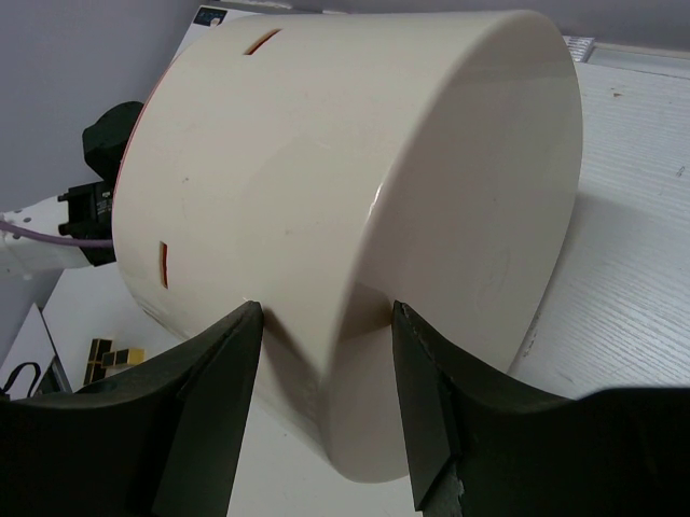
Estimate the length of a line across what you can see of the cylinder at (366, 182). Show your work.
Physical span ≈ 26.6 cm
Opposite edges: (197, 42), (531, 318)
Span in the image = √((531 - 197)² + (318 - 42)²) = 433 px
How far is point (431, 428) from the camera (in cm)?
8.4
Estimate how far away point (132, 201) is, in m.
0.207
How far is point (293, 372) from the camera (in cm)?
14.4
